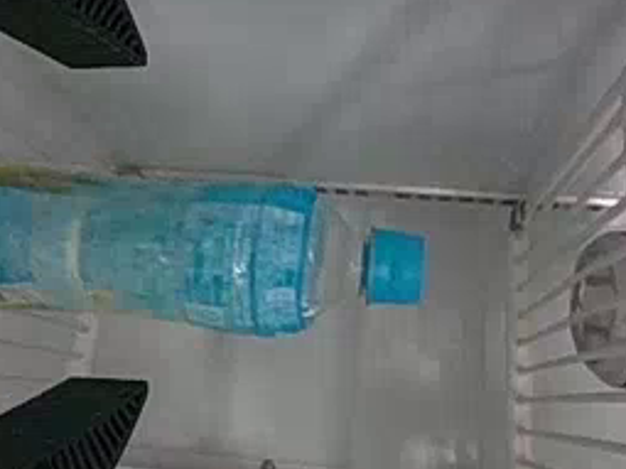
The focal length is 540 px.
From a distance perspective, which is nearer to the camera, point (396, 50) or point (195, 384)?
point (396, 50)

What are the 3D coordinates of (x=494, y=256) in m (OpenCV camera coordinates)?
(0.126, 0.015, 0.364)

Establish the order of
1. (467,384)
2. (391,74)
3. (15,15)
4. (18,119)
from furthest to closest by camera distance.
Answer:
(467,384) → (18,119) → (391,74) → (15,15)

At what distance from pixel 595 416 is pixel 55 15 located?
364mm

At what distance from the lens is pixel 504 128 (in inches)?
10.58

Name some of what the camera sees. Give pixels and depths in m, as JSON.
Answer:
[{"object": "blue-capped bottle", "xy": [136, 249], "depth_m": 0.205}]

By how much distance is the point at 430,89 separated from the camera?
0.796 ft

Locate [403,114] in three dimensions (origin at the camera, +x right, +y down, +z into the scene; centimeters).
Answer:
(4.6, -6.1, 26.6)

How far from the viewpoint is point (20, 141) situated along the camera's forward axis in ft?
0.94

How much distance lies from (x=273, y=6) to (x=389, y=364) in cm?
24.6

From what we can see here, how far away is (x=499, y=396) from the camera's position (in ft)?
1.14

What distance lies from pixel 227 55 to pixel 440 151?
133mm

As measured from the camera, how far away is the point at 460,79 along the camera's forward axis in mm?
233

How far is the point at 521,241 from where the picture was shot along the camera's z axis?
33.1cm

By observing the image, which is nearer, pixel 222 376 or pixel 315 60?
pixel 315 60

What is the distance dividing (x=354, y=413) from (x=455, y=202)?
6.24 inches

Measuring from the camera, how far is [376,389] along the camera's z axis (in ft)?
1.18

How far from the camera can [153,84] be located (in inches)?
10.47
